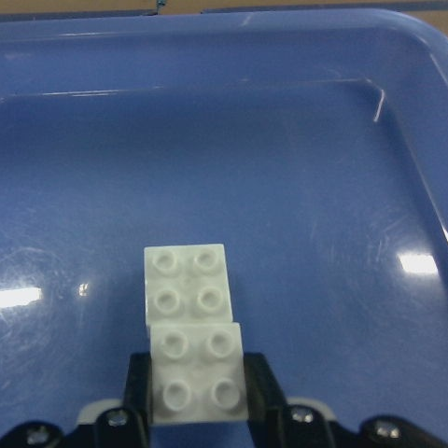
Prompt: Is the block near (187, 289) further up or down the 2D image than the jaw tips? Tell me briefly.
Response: The block near (187, 289) is further up in the 2D image.

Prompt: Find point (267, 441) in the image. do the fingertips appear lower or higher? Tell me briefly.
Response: The fingertips are higher in the image.

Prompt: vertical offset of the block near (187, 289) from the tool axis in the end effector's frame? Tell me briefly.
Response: 32 millimeters up.

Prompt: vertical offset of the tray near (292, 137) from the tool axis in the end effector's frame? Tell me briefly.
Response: 95 millimeters up.

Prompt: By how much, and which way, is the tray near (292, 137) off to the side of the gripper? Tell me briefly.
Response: It's 54 millimeters to the right.

